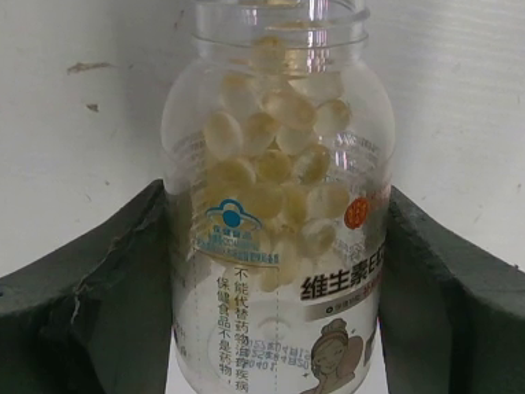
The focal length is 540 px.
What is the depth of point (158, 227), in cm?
11.0
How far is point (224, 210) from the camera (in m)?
0.100
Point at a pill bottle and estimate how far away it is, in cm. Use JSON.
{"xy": [280, 118], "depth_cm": 9.8}
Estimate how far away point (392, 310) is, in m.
0.114
